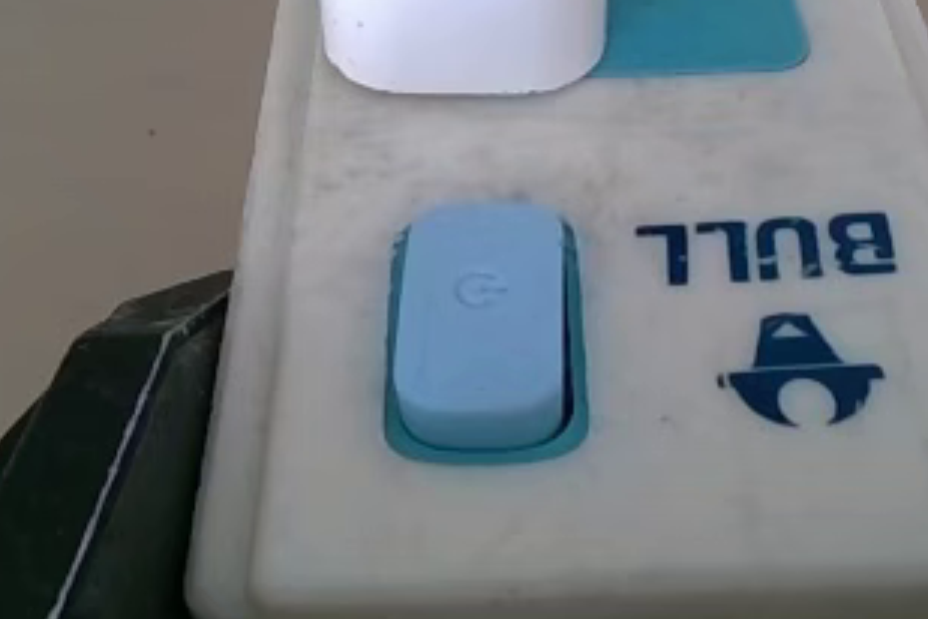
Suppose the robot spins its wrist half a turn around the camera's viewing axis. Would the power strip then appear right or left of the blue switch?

left

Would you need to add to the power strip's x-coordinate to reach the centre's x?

no

